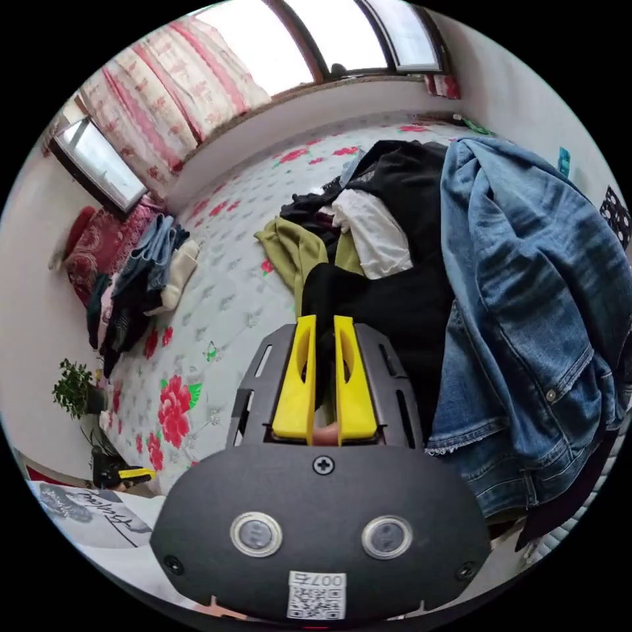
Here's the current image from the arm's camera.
camera depth of pixel (213,320) ... 43.1 centimeters
pixel (335,181) or pixel (215,430) in front ... pixel (215,430)
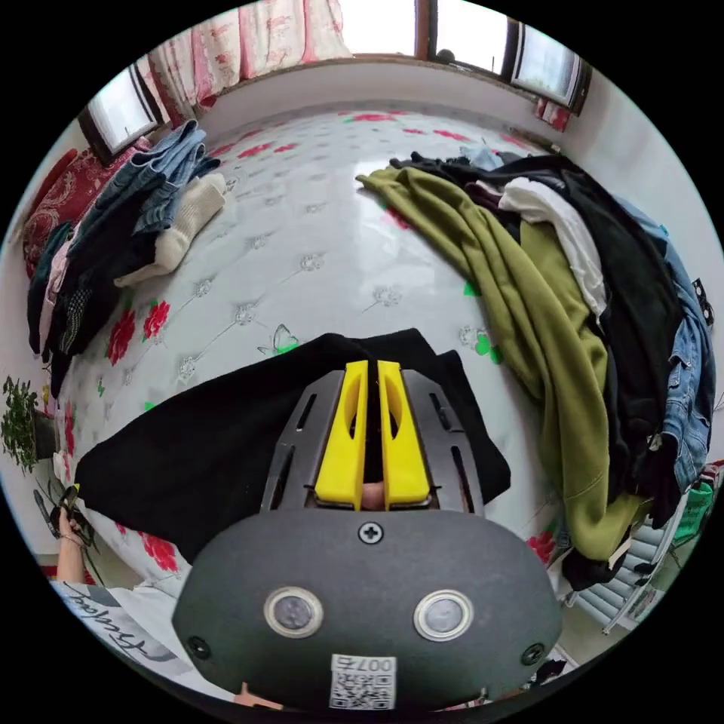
camera depth of pixel (393,557) ... 3.8 centimeters
pixel (394,331) or pixel (207,272) in front ... pixel (394,331)
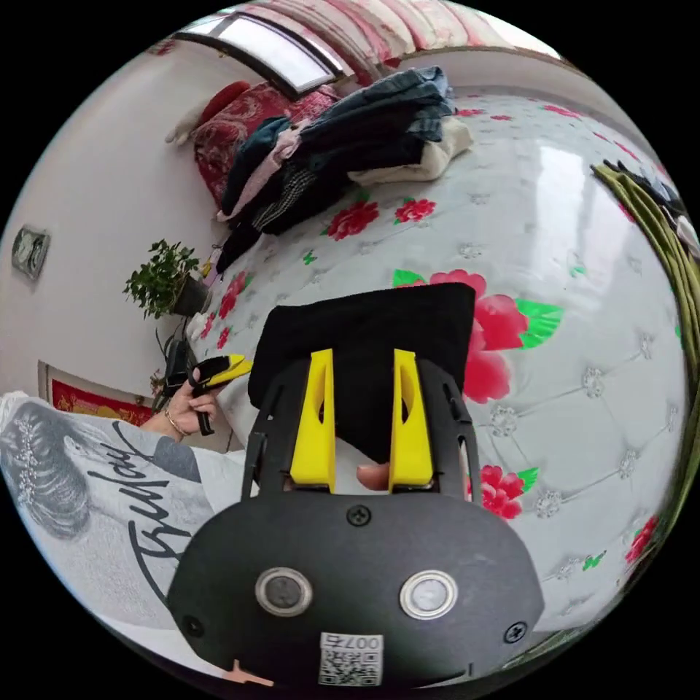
camera depth of pixel (515,402) ... 15.9 centimeters
pixel (362,266) or pixel (494,446) in front ... pixel (494,446)
